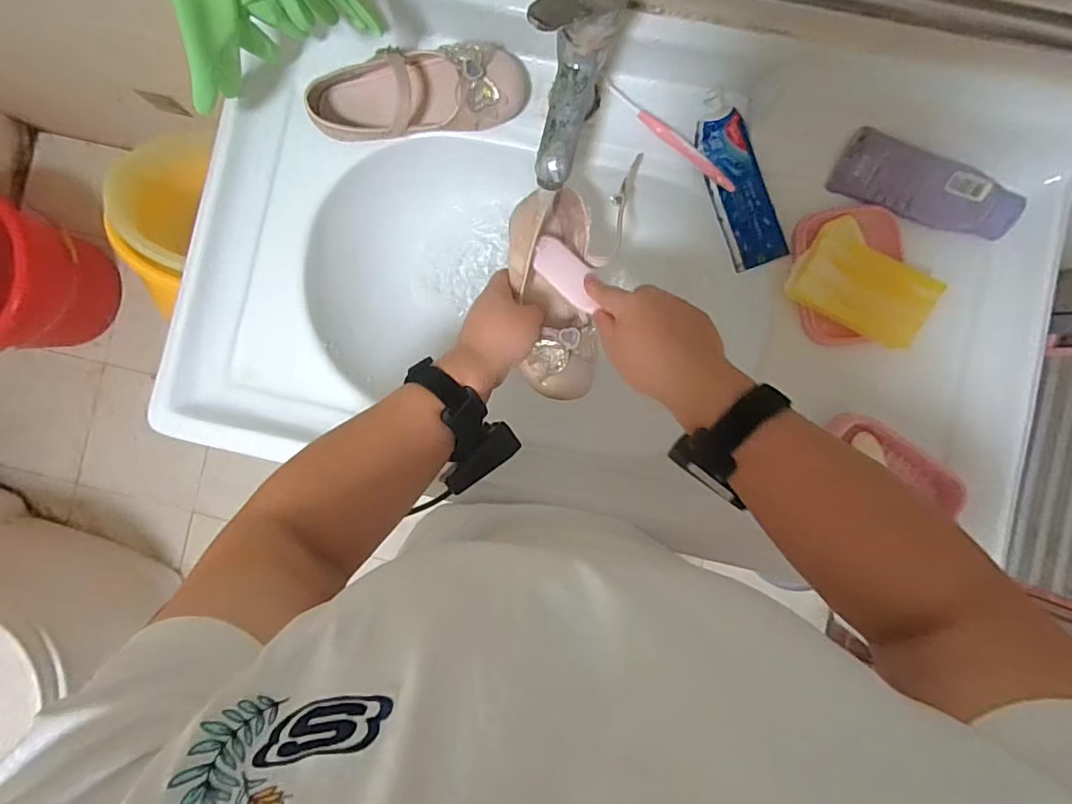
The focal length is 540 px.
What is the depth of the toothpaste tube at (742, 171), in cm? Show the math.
Endpoints: (708, 98), (765, 265)
Actual size ~ 17.2 cm
Size in the image = sqrt((765 - 708)**2 + (265 - 98)**2) = 176 px
Distance from the camera = focal length * actual size / size in the image = 540 * 17.2 / 176 = 52.8 cm
